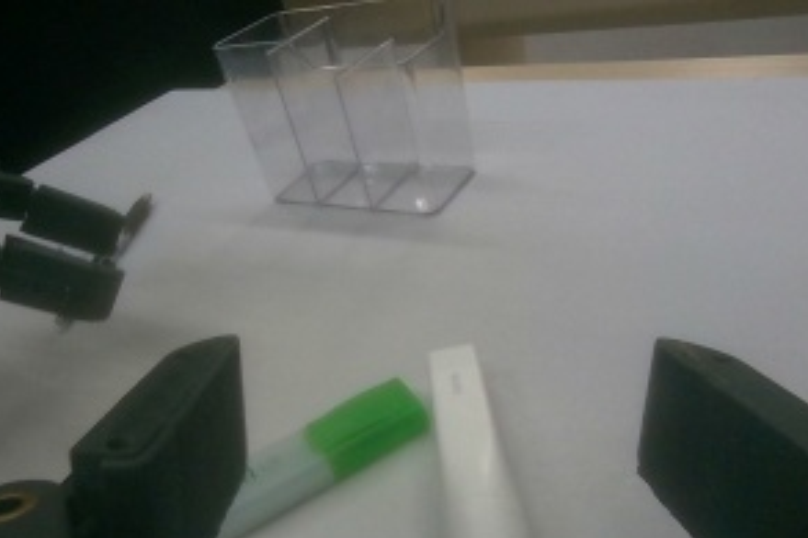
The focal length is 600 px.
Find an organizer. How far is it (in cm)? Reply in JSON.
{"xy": [343, 73], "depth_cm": 30.5}
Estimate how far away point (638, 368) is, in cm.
22.2
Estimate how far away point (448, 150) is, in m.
0.338
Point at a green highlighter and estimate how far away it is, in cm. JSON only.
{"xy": [379, 420], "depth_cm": 21.2}
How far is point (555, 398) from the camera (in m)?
0.219
